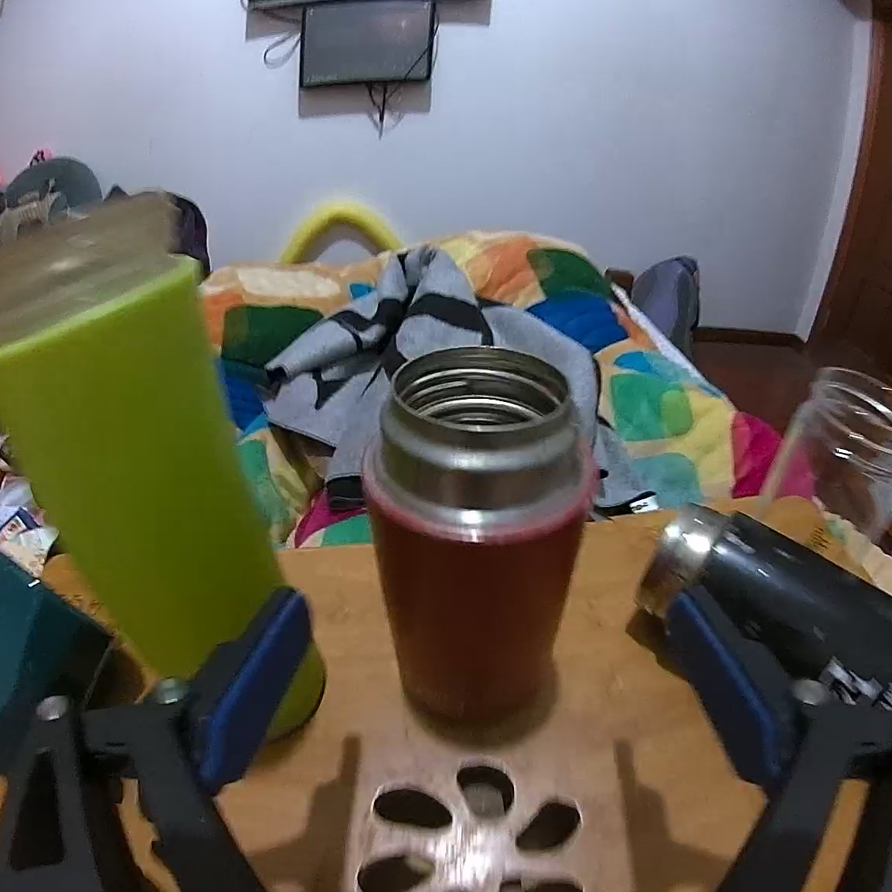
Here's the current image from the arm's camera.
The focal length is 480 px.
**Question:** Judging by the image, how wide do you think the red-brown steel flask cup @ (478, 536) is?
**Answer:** The red-brown steel flask cup @ (478, 536) measures 5.2 centimetres across.

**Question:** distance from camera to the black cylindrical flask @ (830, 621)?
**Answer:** Along the camera's viewing axis, the black cylindrical flask @ (830, 621) is 13.5 centimetres out.

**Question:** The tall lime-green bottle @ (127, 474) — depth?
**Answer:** The z-distance from the camera to the tall lime-green bottle @ (127, 474) is 7.8 centimetres.

